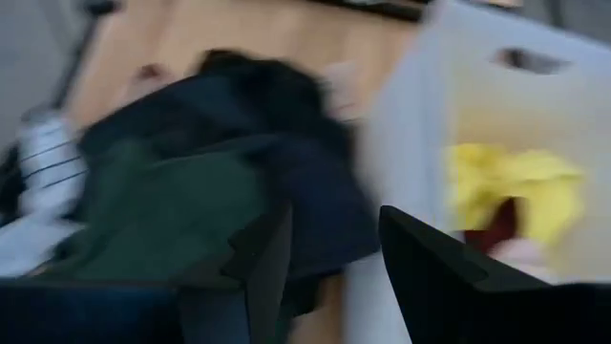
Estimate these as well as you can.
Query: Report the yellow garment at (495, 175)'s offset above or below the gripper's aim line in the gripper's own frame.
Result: 8.5 cm down
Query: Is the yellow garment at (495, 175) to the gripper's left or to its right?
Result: Right
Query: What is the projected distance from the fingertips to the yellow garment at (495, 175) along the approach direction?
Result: 27.0 cm
